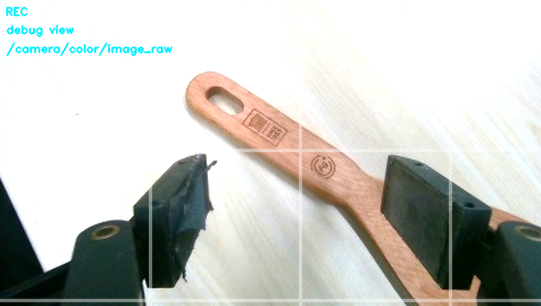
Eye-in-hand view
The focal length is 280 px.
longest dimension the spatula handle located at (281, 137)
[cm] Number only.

10.0

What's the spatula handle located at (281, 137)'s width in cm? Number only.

2.4

